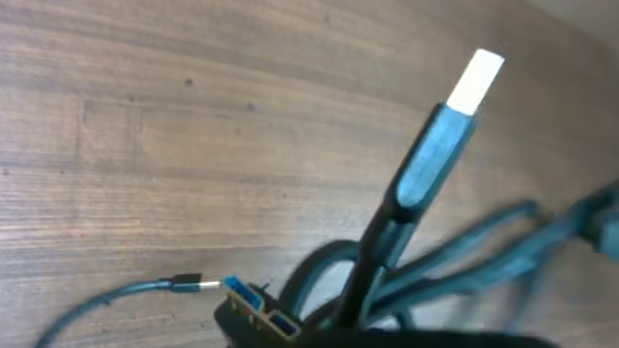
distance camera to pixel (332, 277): 14.3 inches
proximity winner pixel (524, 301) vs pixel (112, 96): pixel (112, 96)
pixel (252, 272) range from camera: 12.8 inches
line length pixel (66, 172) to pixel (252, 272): 5.7 inches
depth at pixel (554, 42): 27.6 inches
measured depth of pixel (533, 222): 21.6 inches
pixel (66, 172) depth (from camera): 10.8 inches
